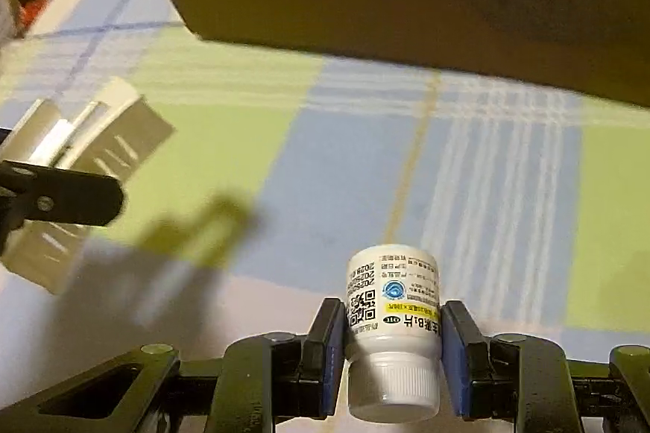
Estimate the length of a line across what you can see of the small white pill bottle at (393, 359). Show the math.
Actual size ≈ 4.4 cm
Opposite edges: (393, 244), (393, 422)
Apparent size = 422 − 244 = 178 px
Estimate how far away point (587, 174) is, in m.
0.227
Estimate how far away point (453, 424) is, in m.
0.179
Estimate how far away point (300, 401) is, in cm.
9.3
